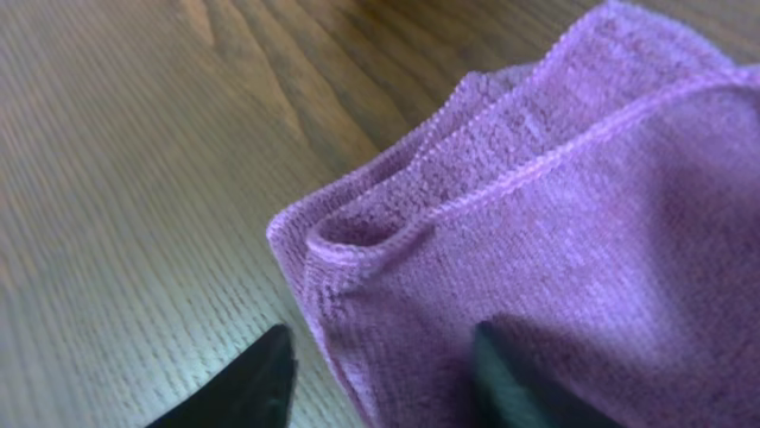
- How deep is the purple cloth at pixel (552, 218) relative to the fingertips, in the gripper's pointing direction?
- 2.5 centimeters
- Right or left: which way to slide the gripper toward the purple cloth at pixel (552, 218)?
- right
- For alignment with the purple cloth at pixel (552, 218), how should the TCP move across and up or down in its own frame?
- right 4.9 centimeters / up 2.5 centimeters
